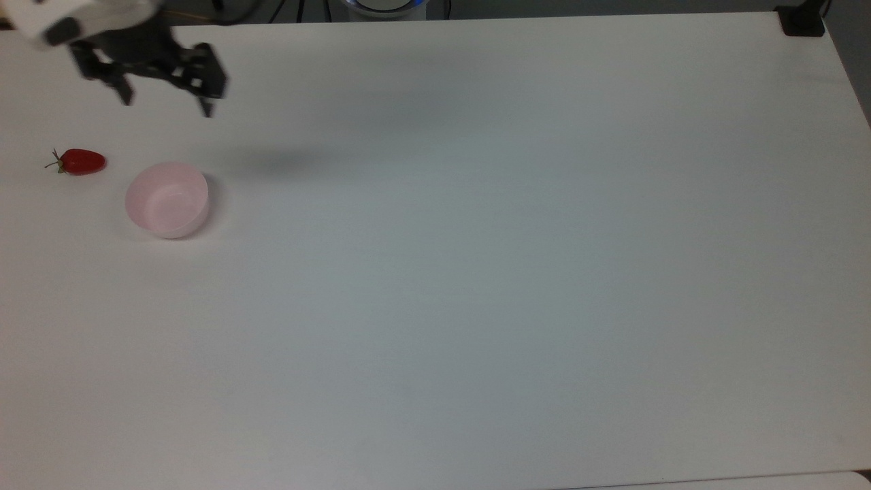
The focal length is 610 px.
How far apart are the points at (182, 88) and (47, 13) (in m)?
0.159
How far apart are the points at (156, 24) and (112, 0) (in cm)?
5.8
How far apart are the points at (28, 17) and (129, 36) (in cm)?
7.9
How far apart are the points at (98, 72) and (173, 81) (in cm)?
9.1
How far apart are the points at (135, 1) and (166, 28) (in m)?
0.063
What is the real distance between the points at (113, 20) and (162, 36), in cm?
5.8
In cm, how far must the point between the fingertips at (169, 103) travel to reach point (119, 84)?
5.5
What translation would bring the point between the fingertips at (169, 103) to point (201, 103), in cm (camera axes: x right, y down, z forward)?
4.8, 0.6, -2.6
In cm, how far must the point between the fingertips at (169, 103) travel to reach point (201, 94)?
6.9
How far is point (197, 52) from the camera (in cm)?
61.9
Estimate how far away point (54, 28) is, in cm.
50.5
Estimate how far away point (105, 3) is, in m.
0.509
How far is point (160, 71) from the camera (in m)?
0.623
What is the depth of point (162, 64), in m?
0.624
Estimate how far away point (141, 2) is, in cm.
52.9
